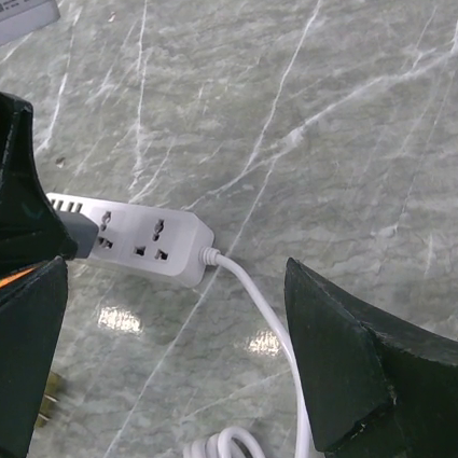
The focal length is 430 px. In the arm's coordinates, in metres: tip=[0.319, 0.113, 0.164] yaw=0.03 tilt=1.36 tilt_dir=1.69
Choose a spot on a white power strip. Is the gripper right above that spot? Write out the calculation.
White power strip: pixel (144, 241)
Going straight down, the gripper lands at: (278, 346)
Gap right in the picture ~ -0.085 m
Gap up in the picture ~ 0.075 m
Picture right, in the arm's axes = (cos(yaw), sin(yaw)) = (cos(0.03), sin(0.03)) = (1.000, 0.030)
Picture up, in the arm's axes = (-sin(yaw), cos(yaw)) = (-0.030, 1.000)
Move = gap right * picture right + gap up * picture up = -0.085 * (1.000, 0.030) + 0.075 * (-0.030, 1.000) = (-0.087, 0.072) m
Goal = tip + move = (0.319, 0.113) + (-0.087, 0.072) = (0.232, 0.185) m
Distance to move = sqrt((-0.087)**2 + 0.072**2) = 0.113 m
Lined up (within 0.02 m)? 0.113 >= 0.02, so no
